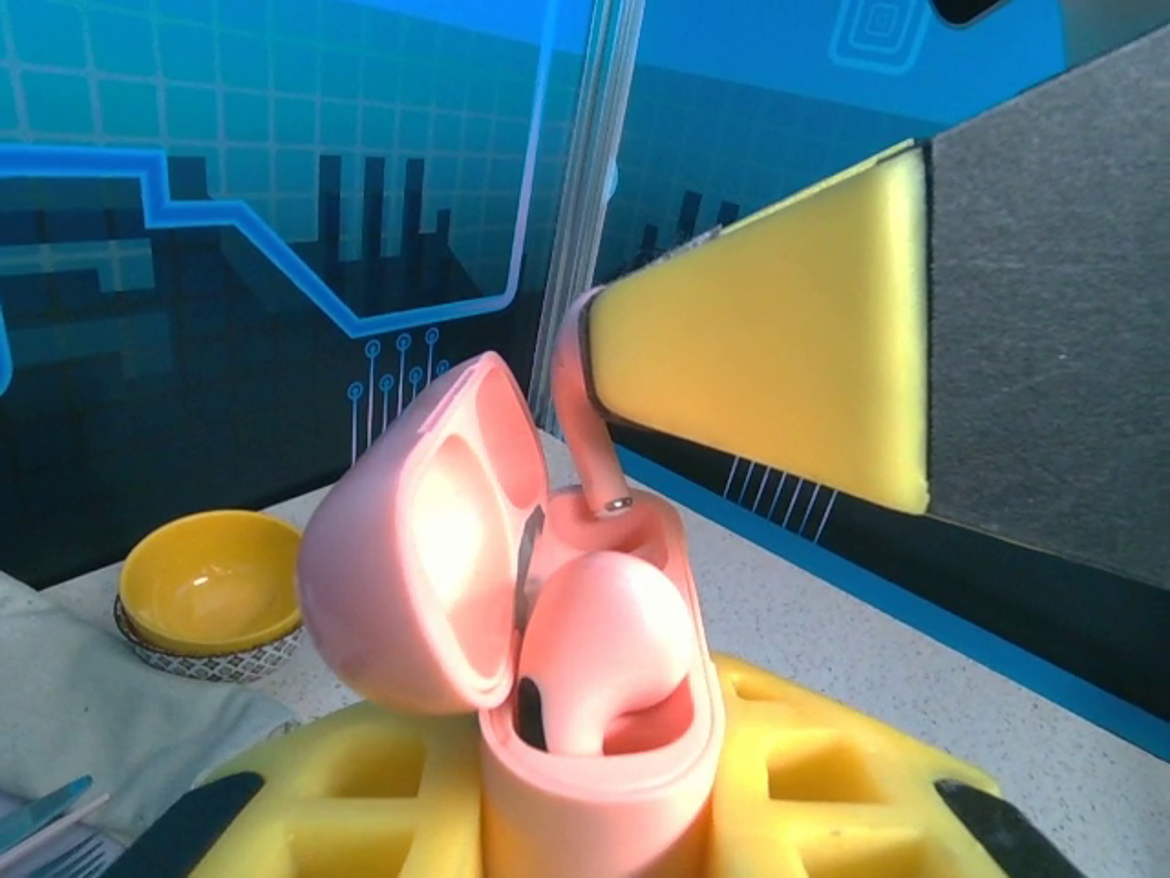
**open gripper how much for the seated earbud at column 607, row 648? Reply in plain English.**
That'd be about 1.4 centimetres.

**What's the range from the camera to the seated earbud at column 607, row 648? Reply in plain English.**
Roughly 5.7 centimetres from the viewpoint.

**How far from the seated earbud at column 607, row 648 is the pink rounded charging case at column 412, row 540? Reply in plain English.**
Straight line: 1.9 centimetres.

